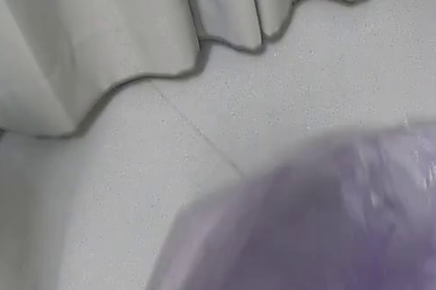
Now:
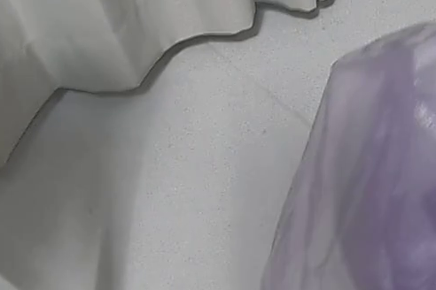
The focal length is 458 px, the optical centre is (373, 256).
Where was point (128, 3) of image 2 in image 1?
[63, 44]
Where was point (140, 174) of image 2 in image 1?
[71, 228]
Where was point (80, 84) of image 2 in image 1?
[17, 126]
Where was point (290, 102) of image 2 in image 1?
[227, 150]
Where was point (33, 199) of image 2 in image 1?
out of view
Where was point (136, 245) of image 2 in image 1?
out of view
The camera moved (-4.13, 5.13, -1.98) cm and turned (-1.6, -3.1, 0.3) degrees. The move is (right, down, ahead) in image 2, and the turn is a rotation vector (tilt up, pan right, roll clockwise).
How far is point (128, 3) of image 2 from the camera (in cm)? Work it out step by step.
Match in image 1: (63, 44)
Lens distortion: too large to triangulate
Estimated depth ~ 48.0 cm
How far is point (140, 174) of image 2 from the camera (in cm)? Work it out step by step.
Match in image 1: (71, 228)
Lens distortion: too large to triangulate
Estimated depth ~ 48.2 cm
